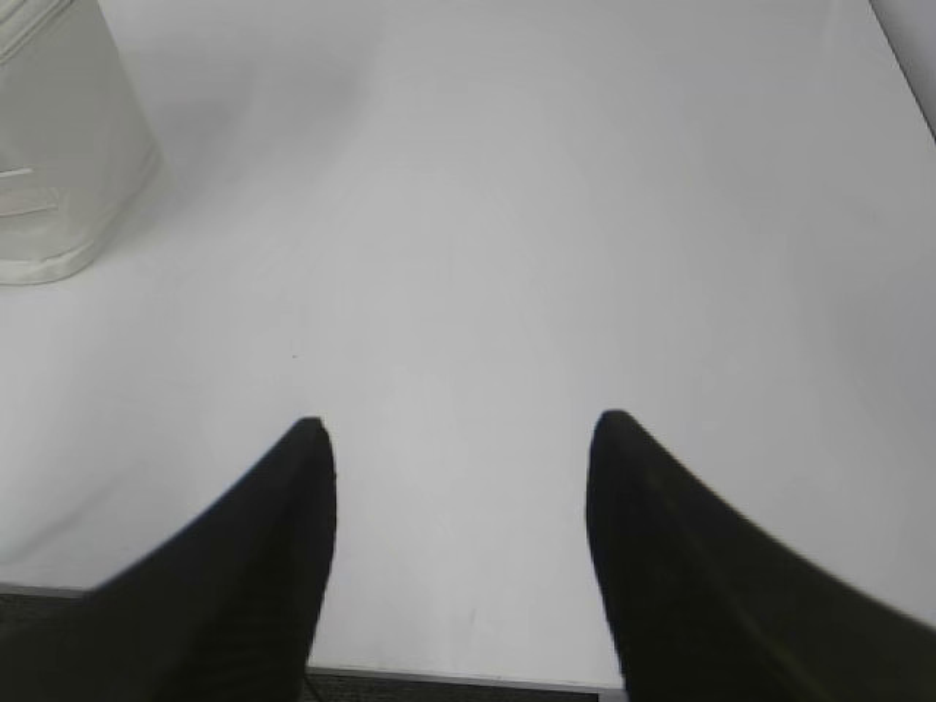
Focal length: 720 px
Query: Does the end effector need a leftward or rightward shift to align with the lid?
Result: Left
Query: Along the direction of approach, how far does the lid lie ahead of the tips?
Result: 10.3 inches
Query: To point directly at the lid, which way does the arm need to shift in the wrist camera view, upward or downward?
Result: Up
